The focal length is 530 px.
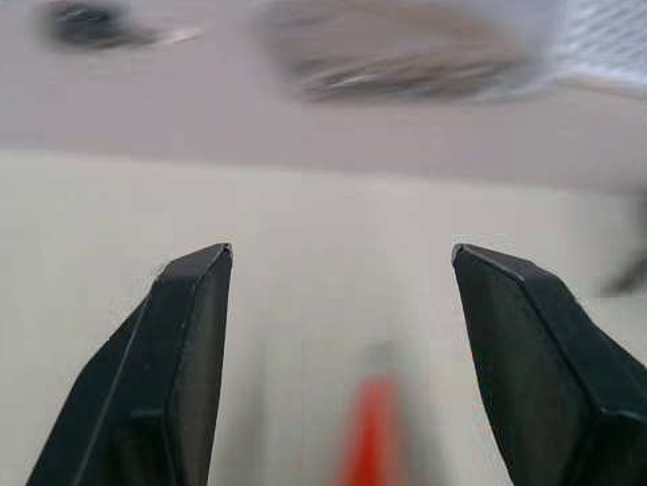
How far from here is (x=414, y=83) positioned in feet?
1.252

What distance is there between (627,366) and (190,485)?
0.056 meters

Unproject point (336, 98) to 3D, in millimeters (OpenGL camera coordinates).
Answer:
(9, 102, -372)

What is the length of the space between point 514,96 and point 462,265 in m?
0.350

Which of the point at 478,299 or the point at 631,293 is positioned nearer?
the point at 478,299

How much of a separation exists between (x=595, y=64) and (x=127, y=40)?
1.278 ft

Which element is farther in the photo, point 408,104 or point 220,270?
point 408,104

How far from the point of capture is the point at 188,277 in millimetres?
76

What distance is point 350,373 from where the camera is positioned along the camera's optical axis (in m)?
0.186

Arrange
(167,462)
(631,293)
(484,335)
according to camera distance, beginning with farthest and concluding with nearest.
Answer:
(631,293)
(484,335)
(167,462)

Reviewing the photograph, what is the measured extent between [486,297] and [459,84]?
13.37 inches

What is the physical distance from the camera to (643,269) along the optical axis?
0.831 ft

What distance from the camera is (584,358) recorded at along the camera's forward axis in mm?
65

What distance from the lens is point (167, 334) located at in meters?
0.066

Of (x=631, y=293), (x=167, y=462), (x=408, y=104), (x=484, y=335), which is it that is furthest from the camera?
(x=408, y=104)

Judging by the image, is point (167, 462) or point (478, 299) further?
point (478, 299)

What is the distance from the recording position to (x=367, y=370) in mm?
188

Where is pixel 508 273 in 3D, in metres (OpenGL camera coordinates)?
(0.028, -0.005, -0.080)

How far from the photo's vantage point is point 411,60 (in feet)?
1.245

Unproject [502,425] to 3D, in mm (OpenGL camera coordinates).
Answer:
(27, -28, -81)

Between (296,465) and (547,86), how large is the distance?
37.5 centimetres

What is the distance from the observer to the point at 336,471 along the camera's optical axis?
157 mm

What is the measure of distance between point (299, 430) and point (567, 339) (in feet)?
0.385
